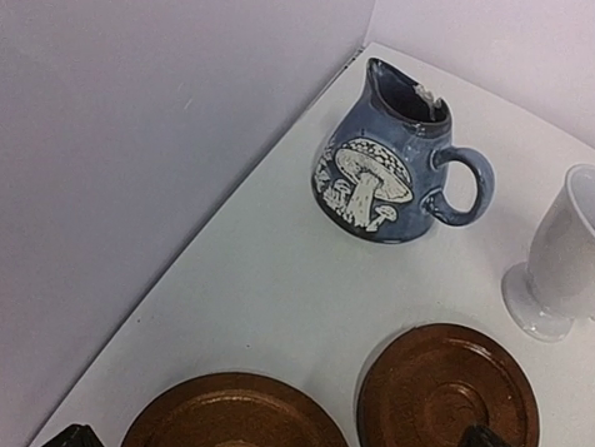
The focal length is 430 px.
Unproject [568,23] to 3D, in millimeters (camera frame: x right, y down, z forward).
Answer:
(314, -232, 389)

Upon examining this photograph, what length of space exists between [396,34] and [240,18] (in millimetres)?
362

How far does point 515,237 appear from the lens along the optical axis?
313 mm

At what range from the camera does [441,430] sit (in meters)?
0.20

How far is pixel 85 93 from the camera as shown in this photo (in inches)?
5.07

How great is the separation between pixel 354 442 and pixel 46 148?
187 mm

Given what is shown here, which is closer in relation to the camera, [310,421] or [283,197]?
[310,421]

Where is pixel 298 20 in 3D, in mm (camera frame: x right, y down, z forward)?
(1, -144, 280)

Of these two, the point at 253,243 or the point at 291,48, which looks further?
the point at 291,48

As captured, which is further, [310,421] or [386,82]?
[386,82]

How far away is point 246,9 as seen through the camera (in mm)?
206

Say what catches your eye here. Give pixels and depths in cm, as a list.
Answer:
- close-set cups (386,174): 25.2 cm

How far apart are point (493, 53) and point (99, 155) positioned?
1.570 ft

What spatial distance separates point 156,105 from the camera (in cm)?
17.3

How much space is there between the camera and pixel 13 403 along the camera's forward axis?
145 millimetres

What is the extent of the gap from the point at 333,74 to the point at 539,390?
0.36m

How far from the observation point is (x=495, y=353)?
0.741ft

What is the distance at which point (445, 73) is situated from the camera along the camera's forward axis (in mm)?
486
